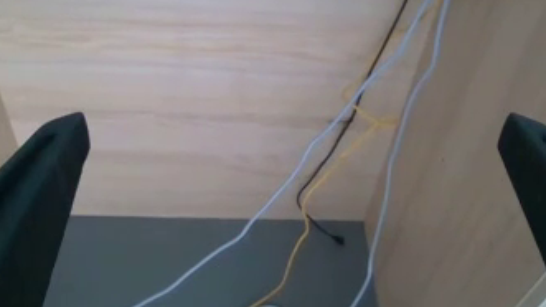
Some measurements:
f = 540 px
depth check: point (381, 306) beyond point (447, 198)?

yep

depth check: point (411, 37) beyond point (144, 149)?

nope

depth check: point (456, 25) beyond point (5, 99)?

nope

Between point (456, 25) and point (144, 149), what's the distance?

From point (456, 25) to point (144, 149) it is 23.3 inches.

